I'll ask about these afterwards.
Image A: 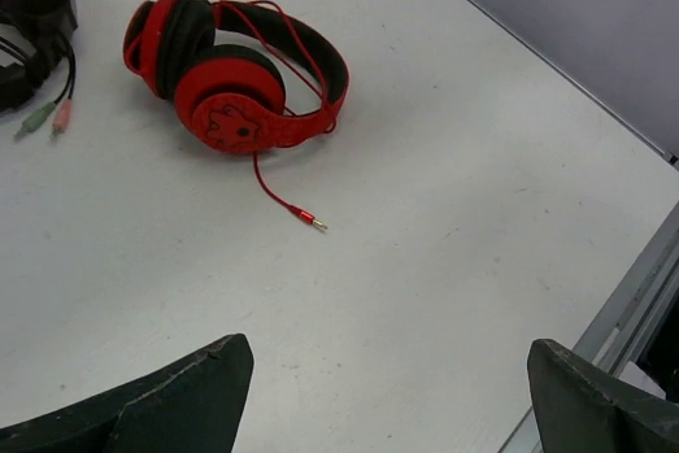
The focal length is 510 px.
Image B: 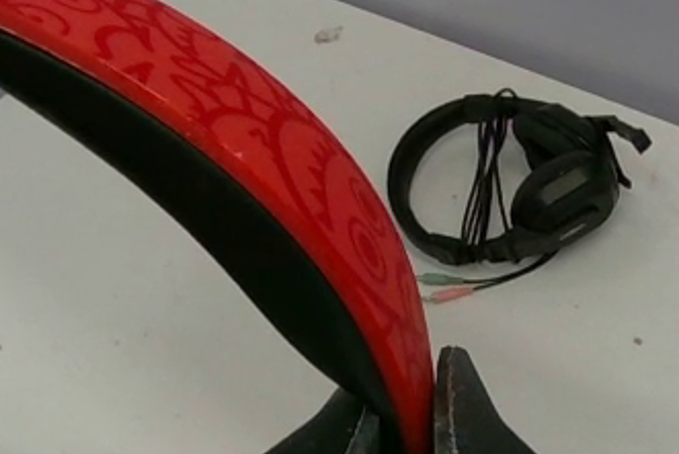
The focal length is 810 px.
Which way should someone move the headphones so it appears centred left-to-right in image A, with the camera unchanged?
right

